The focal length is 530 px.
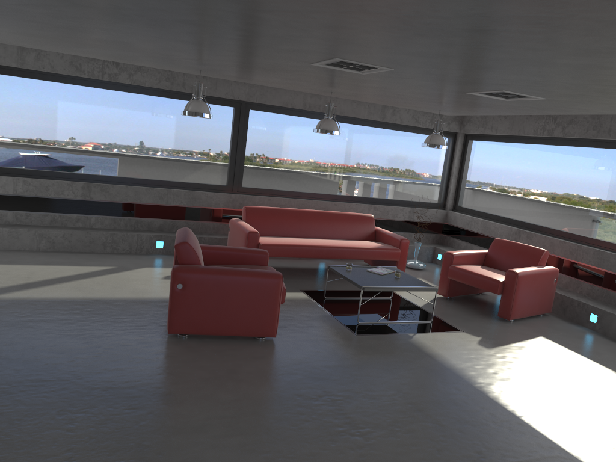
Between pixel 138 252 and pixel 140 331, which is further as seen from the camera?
pixel 138 252

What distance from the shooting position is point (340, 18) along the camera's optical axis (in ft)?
10.1

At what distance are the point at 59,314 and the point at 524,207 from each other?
23.2 ft

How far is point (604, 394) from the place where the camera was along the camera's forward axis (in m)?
4.84

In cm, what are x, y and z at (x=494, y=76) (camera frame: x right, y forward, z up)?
(154, 443, 128)

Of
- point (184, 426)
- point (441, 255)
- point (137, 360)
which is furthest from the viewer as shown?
point (441, 255)

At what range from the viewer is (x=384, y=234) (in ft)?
28.1

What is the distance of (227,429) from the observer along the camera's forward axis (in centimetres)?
352

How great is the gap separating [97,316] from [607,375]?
201 inches

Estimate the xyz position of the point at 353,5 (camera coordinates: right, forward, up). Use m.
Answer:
(0.23, 2.75, 1.17)

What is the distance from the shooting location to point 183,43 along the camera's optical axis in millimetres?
4661

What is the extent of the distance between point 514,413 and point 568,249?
4.24 meters

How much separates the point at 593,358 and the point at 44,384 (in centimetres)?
534

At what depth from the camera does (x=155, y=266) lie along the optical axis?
7388 millimetres

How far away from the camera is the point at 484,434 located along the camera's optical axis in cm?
386

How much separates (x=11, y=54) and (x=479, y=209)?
25.7ft

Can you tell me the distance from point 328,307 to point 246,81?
3.22 meters

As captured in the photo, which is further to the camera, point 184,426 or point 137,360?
point 137,360

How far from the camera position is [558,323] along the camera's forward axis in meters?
6.98

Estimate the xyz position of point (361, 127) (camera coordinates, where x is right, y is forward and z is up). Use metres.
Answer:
(0.94, 9.47, 1.83)

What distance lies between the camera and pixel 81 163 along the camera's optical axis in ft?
25.8

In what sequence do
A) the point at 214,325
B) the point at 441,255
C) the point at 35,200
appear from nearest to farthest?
the point at 214,325, the point at 35,200, the point at 441,255

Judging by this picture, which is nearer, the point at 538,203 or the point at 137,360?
the point at 137,360
